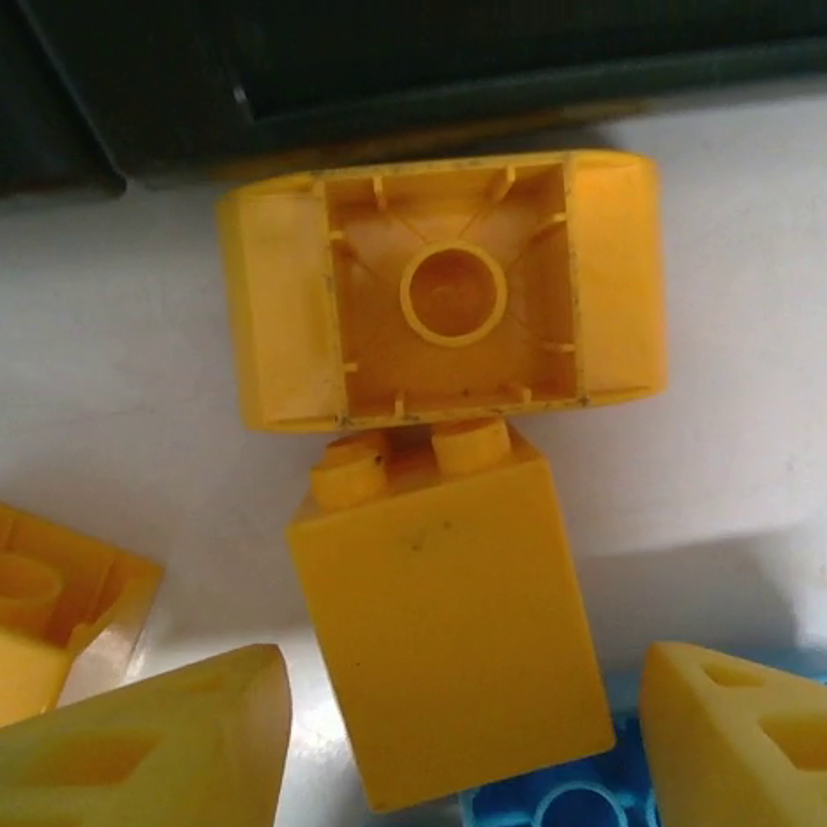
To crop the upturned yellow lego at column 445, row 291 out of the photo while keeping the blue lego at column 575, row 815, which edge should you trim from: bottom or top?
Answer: top
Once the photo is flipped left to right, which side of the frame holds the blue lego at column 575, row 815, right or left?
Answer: left
